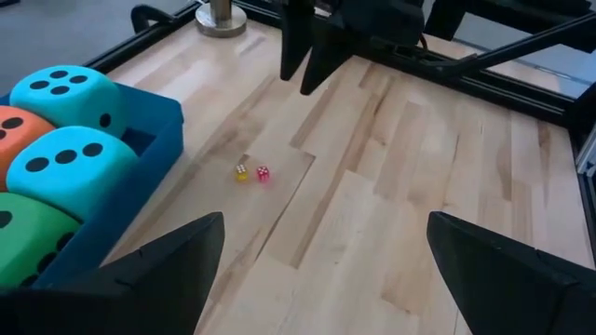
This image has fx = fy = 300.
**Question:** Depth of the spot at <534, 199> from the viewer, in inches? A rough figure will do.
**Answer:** 16

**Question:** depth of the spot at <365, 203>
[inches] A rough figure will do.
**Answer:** 15

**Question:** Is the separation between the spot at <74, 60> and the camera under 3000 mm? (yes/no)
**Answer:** Yes.

